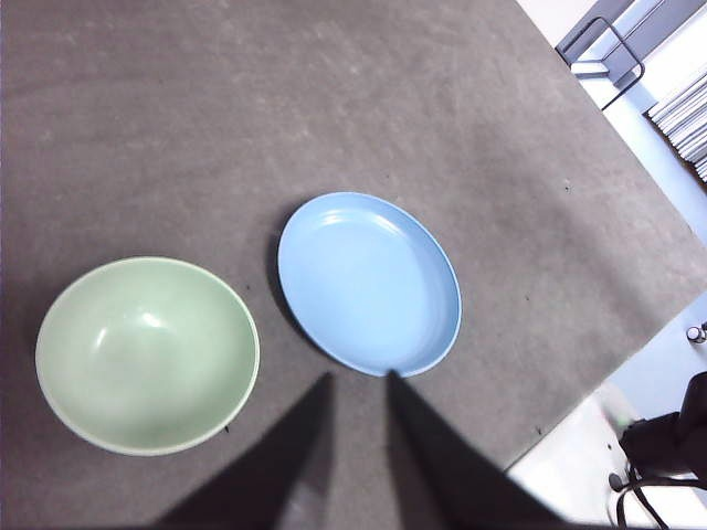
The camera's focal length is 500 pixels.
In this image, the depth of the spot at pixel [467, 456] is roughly 8 cm.
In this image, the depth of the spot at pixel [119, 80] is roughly 49 cm.
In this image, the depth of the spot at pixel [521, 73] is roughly 90 cm.
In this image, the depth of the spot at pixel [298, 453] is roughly 8 cm.
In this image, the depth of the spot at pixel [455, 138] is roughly 71 cm.
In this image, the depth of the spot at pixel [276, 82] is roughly 59 cm.
